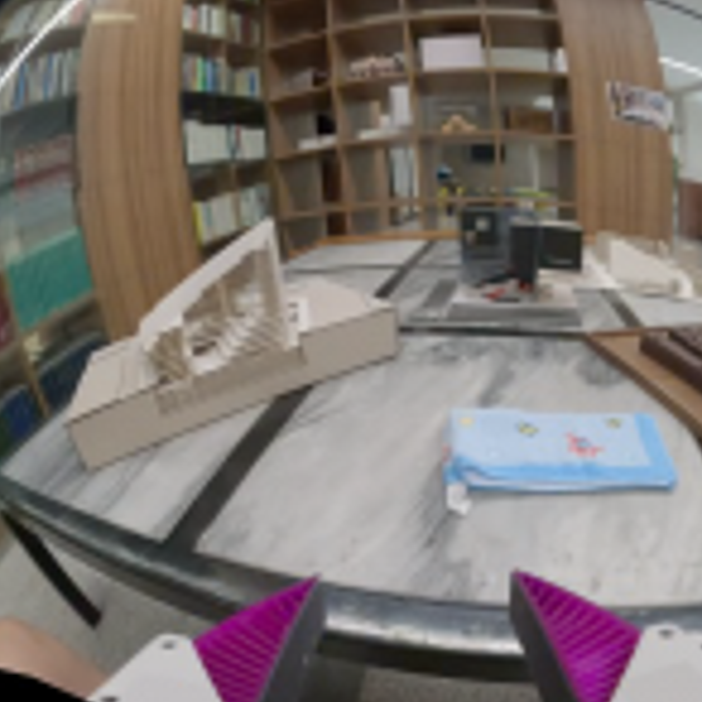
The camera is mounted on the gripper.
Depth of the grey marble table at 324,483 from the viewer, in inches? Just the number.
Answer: 17.0
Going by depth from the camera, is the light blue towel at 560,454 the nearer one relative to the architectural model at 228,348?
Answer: Yes.
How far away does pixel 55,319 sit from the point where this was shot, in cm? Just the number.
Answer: 145.6
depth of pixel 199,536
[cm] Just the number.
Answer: 37.9
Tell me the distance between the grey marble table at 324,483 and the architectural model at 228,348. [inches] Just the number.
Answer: 10.6
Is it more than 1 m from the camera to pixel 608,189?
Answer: Yes.
